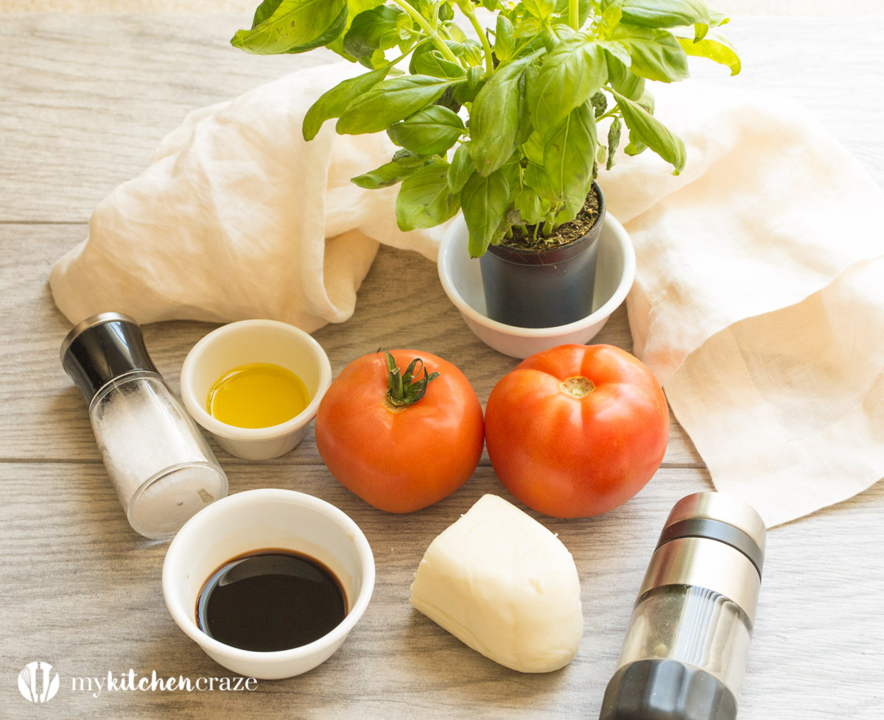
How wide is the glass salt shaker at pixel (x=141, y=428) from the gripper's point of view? Maybe 4.5 centimeters.
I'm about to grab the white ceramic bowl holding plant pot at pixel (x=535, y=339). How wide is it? It's about 9.2 centimeters across.
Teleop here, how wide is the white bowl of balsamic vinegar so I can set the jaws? 9.4 centimeters wide.
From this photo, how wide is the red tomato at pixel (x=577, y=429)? About 8.3 centimeters across.
